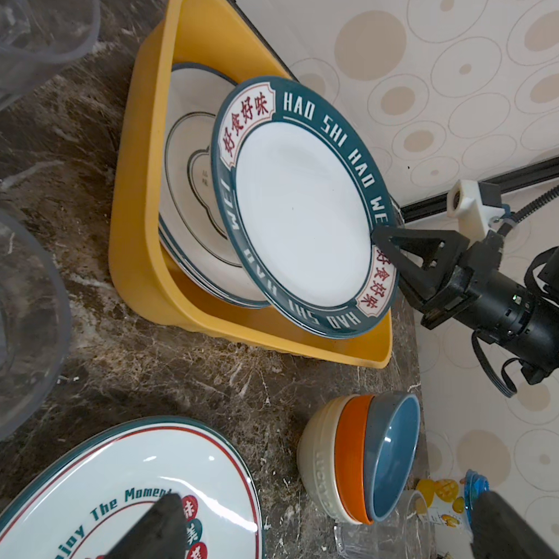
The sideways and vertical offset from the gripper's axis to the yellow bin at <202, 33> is 3.7 inches to the left and 5.3 inches up.
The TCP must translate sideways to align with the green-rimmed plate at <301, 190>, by 0.7 inches to the left.
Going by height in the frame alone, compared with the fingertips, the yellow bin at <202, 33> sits higher.
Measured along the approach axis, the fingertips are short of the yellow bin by 11.5 inches.
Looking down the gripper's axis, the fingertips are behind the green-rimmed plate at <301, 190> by 10.2 inches.
